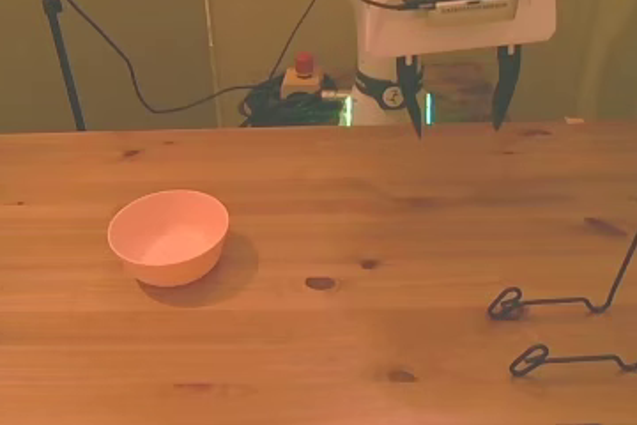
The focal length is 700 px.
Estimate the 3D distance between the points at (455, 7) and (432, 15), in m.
0.024
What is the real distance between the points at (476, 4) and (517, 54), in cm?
7.3
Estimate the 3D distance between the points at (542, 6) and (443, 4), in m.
0.099
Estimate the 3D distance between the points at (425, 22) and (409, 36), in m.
0.021
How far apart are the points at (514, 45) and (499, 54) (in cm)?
1.6
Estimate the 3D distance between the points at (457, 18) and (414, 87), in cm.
8.5
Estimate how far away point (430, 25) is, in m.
0.714
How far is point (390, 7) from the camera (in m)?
0.706
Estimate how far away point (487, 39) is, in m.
0.720
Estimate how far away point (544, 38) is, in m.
0.719
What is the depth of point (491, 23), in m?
0.713
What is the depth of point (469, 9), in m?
0.709
